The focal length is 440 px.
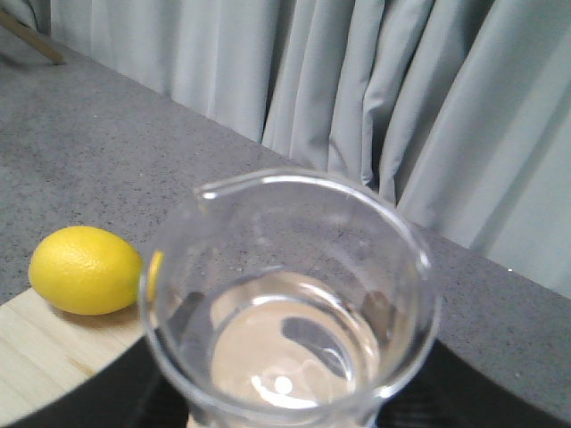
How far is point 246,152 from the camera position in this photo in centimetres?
64.3

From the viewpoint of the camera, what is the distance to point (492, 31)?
0.45 metres

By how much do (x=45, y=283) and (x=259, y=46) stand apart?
423 millimetres

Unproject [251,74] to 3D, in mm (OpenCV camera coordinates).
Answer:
(-54, -187, 628)

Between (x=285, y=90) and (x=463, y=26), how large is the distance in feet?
0.78

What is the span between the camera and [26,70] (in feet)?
2.31

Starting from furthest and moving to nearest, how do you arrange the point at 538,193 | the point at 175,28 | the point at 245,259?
1. the point at 175,28
2. the point at 538,193
3. the point at 245,259

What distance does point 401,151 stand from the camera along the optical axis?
0.55m

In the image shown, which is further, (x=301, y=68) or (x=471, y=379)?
(x=301, y=68)

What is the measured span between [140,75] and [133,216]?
1.222 ft

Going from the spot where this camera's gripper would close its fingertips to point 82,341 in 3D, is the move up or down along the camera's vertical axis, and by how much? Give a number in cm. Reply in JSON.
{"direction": "down", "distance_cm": 6.9}

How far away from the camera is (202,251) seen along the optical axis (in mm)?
123

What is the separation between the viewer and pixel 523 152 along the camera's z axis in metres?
0.51

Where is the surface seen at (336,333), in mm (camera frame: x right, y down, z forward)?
(13, 36, 122)

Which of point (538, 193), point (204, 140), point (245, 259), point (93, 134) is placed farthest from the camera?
point (204, 140)

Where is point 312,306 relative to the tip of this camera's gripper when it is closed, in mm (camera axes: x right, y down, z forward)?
(6, -2, 13)

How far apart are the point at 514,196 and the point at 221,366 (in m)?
0.53

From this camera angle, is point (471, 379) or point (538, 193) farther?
point (538, 193)

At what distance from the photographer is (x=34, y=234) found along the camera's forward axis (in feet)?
1.39

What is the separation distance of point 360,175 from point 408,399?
536 mm

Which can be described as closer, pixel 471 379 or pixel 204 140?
pixel 471 379

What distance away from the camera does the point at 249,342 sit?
12.0 centimetres

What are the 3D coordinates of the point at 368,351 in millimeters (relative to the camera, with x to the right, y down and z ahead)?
(16, 30, 89)

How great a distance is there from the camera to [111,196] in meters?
0.50

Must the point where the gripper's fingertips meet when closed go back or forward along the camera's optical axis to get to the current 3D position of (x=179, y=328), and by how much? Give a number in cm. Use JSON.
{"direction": "back", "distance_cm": 2.5}

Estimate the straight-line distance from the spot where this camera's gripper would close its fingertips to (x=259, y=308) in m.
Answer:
0.01
